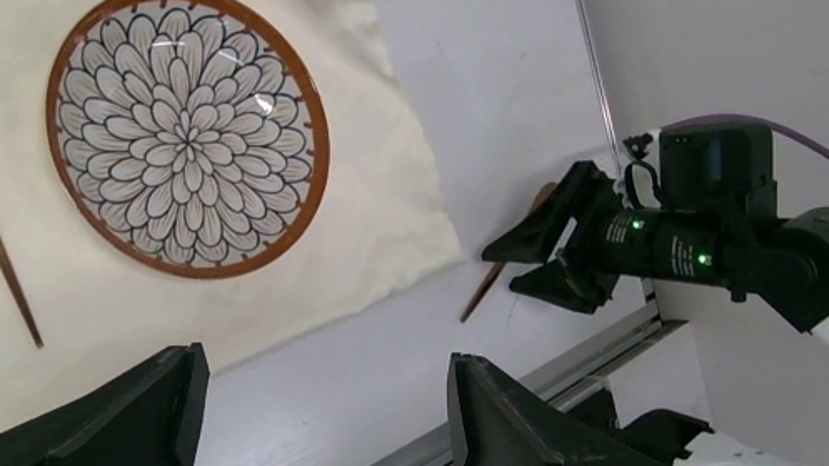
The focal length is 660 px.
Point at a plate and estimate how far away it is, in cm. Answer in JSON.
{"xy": [187, 119], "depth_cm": 47.6}
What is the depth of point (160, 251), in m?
0.456
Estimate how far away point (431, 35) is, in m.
0.623
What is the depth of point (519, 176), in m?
0.683
